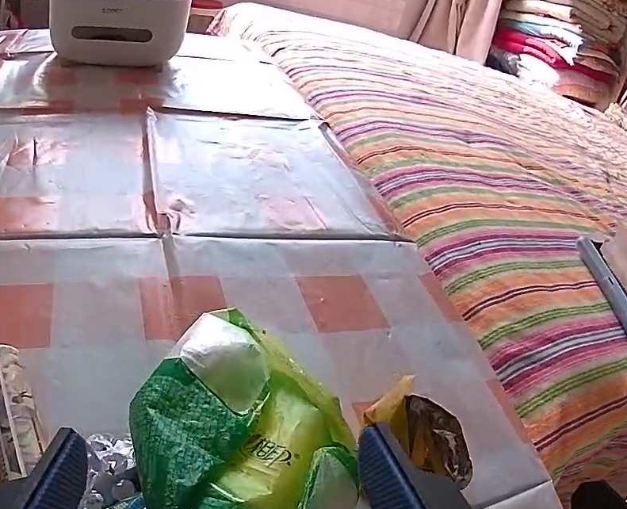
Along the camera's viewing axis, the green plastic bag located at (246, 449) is 18.5 centimetres out.
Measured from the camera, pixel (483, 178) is 62.2 centimetres away.
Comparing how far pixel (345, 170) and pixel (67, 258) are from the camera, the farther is pixel (345, 170).
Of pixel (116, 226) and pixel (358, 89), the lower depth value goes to pixel (116, 226).
